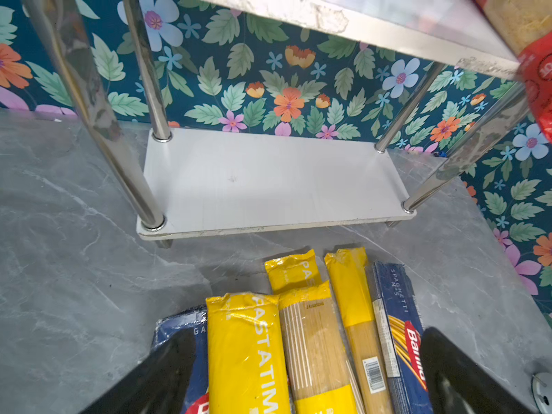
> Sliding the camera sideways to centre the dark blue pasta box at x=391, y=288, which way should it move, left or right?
Right
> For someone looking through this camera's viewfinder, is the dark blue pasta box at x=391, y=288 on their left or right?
Right
